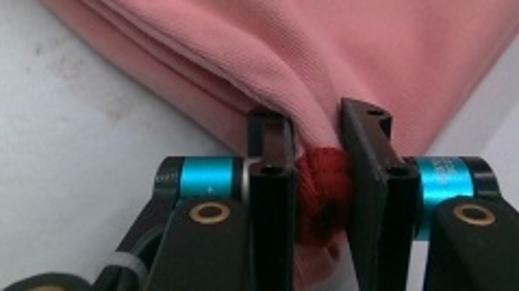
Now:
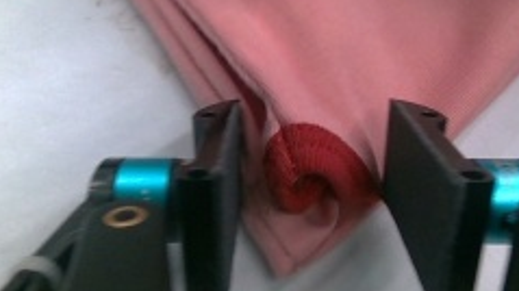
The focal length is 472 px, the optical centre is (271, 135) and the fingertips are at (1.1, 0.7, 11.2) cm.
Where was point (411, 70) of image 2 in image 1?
[378, 85]
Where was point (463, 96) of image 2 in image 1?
[429, 110]
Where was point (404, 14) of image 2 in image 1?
[362, 30]
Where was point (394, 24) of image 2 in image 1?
[352, 43]
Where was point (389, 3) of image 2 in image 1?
[346, 20]
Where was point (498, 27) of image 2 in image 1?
[456, 32]
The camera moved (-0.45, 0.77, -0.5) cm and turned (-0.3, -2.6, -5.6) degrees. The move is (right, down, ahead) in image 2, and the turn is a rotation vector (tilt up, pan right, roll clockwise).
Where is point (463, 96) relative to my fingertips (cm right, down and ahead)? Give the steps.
In image 1: (429, 110)
Lens distortion: small
Corrected for the turn = (429, 110) rotated by (0.3, 2.6, 5.6) degrees = (455, 124)
Parallax in y = 124 - 96 = 28 px
Pixels from centre = 124 - 135 = -11 px
Depth = (focal length · move down - pixels from centre · move ahead) / parallax = (472 · 0.77 - (-11) · (-0.5)) / 28 = (363.44 - 5.5) / 28 = 357.94 / 28 = 12.8 cm
Right of the camera = (x - centre x) · depth / focal length = (463 - 271) · 12.8 / 472 = 5.2 cm
Down from the camera = (y - centre y) · depth / focal length = (96 - 135) · 12.8 / 472 = -1.1 cm
Offset = (right, down, depth) - fingertips = (5.2, -1.1, 12.8) - (1.1, 0.7, 11.2) = (4.1, -1.8, 1.6) cm
Between the fingers? no
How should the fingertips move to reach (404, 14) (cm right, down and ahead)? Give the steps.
In image 1: (362, 30)
Lens distortion: small
Corrected for the turn = (362, 30) rotated by (0.3, 2.6, 5.6) degrees = (395, 37)
Parallax in y = 37 - 14 = 23 px
Pixels from centre = 37 - 135 = -98 px
Depth = (focal length · move down - pixels from centre · move ahead) / parallax = (472 · 0.77 - (-98) · (-0.5)) / 23 = (363.44 - 49) / 23 = 314.44 / 23 = 13.7 cm
Right of the camera = (x - centre x) · depth / focal length = (404 - 271) · 13.7 / 472 = 3.9 cm
Down from the camera = (y - centre y) · depth / focal length = (14 - 135) · 13.7 / 472 = -3.5 cm
Offset = (right, down, depth) - fingertips = (3.9, -3.5, 13.7) - (1.1, 0.7, 11.2) = (2.8, -4.2, 2.5) cm
Between the fingers? no
